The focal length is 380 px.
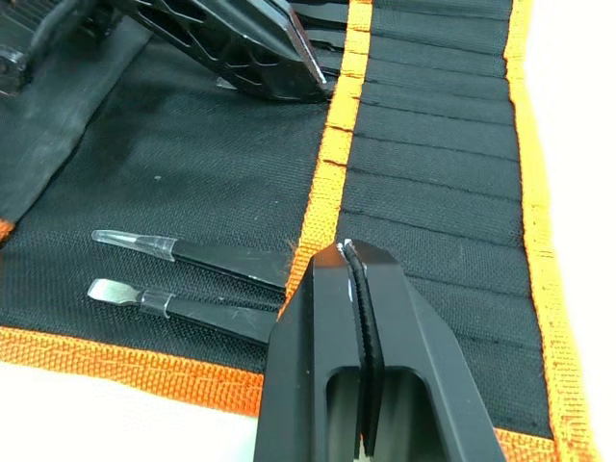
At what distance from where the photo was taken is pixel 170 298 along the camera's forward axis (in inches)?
3.84

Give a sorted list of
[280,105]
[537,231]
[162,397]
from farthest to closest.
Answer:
[280,105] > [537,231] > [162,397]

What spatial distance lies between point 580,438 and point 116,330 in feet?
0.36

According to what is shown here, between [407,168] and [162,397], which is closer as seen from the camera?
[162,397]

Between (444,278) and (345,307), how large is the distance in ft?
0.16

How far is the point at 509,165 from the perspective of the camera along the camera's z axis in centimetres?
12.7

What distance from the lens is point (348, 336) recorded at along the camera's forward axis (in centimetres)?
6.0

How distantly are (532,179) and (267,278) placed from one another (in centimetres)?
9.3

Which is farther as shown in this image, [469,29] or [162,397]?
[469,29]

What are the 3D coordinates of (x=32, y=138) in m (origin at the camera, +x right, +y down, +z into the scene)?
(-0.089, -0.029, 0.120)

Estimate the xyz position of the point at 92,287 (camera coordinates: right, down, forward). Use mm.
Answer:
(-58, 16, 101)

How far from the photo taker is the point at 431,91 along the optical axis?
0.485 ft

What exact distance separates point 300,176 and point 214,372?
64 mm

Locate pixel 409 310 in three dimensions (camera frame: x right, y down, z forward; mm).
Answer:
(18, 14, 66)

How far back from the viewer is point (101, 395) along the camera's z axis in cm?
9.1

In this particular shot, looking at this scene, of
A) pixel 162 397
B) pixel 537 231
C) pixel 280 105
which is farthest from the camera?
pixel 280 105

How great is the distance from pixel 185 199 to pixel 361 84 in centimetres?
8.2

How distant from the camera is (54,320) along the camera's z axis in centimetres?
9.7

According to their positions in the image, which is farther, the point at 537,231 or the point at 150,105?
the point at 150,105

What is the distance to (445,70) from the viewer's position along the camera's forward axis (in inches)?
6.12

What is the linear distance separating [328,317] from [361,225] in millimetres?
55

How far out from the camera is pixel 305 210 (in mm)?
116

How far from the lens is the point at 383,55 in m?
0.16
